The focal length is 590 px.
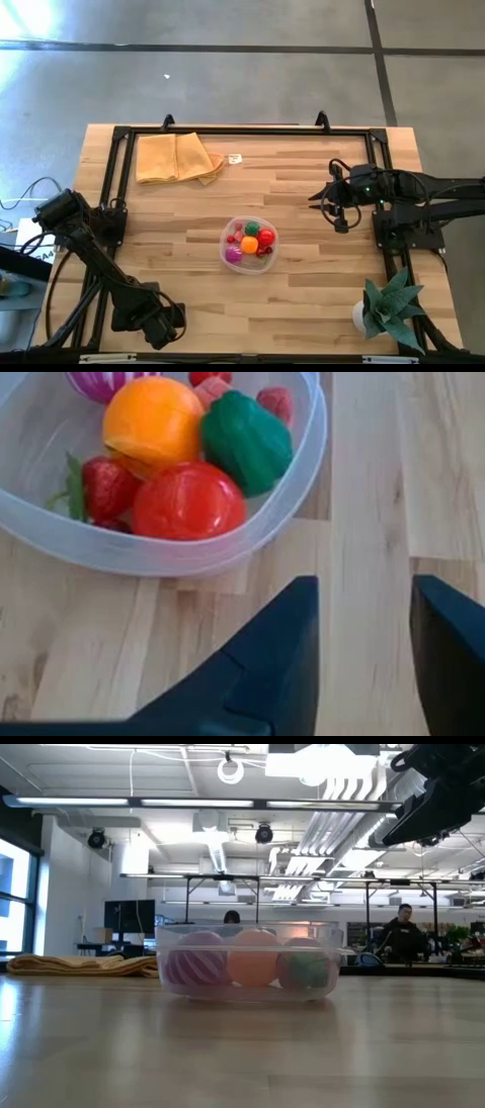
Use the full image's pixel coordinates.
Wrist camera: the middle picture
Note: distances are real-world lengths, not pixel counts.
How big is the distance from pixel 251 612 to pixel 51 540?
10.3 centimetres

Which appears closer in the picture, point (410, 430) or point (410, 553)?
point (410, 553)

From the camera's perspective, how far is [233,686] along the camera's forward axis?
67mm

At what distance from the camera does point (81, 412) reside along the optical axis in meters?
0.360

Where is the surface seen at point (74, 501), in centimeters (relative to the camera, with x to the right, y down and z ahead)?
(-8.5, -2.8, 31.2)

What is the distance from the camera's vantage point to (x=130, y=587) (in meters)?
0.305

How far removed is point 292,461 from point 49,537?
12.6 centimetres

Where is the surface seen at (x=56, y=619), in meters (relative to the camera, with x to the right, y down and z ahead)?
(-0.087, 0.031, 0.296)

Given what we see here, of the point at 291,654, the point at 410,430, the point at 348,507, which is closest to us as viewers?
the point at 291,654

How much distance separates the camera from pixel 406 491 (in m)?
0.339

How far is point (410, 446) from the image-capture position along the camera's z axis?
0.357m

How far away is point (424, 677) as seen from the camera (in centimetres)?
9.4

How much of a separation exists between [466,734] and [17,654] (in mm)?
250

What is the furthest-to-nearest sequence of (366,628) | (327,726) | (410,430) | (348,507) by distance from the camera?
1. (410,430)
2. (348,507)
3. (366,628)
4. (327,726)

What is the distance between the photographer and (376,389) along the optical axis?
1.248 feet

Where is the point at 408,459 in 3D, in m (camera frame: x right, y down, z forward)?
(0.103, -0.059, 0.351)

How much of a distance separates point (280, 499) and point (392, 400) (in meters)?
0.128

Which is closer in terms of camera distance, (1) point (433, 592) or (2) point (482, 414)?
(1) point (433, 592)

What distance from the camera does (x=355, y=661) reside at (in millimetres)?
288

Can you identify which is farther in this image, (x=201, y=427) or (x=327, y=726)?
(x=201, y=427)

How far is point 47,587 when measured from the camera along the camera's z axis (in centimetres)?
30.4

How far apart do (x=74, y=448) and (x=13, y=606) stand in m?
0.100

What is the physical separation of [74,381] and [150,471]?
0.074m
